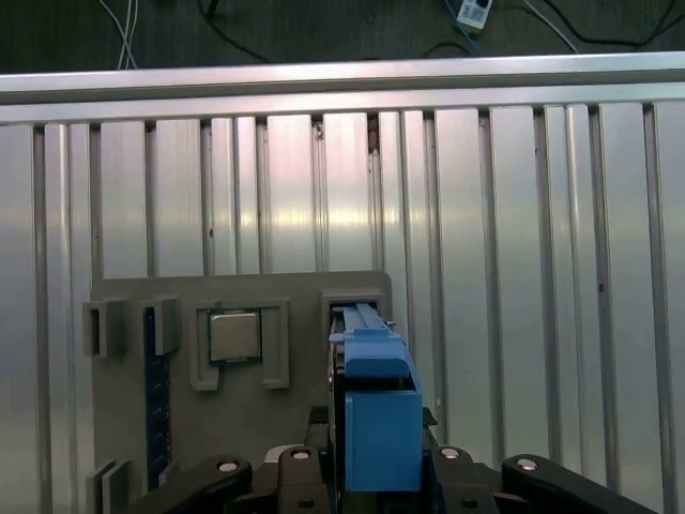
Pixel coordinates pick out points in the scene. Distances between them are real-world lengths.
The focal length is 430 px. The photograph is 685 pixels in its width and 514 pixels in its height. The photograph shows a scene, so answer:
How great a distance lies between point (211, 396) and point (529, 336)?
22.6 cm

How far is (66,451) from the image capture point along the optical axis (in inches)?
11.66

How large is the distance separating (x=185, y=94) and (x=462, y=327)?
0.260 m

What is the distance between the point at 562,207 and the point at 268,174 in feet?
0.699

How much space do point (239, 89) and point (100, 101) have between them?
0.104 meters

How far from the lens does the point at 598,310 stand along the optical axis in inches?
11.97

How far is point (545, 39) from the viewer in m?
1.169

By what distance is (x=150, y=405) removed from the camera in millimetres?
267

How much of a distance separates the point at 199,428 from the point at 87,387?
0.087 metres

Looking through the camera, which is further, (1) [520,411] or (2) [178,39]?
(2) [178,39]

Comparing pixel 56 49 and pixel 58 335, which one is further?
pixel 56 49

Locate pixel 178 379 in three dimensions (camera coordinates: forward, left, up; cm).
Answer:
(28.9, 11.1, -8.0)

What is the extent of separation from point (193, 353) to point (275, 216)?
0.108 meters

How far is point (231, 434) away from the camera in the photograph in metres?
0.289

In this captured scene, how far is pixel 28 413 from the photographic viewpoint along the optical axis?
0.974 feet

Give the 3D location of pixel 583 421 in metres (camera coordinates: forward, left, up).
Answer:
(0.299, -0.174, -0.114)

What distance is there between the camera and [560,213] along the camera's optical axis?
0.998ft

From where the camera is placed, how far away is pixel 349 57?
1.156 m

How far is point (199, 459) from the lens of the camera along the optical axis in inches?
11.37

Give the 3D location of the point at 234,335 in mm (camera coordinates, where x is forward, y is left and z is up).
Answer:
(281, 70, -49)
